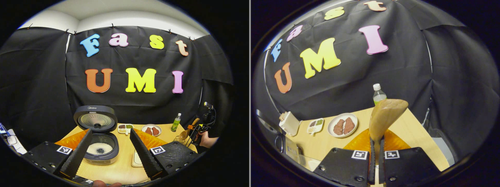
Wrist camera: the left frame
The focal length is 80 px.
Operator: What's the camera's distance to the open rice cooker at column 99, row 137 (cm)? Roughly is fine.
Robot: approx. 43cm
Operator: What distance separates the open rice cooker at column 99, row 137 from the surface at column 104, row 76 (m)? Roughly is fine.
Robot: approx. 0.68m
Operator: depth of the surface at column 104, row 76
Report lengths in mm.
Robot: approx. 864mm
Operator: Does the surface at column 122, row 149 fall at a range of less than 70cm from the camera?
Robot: yes
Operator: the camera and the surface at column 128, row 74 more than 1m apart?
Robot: no
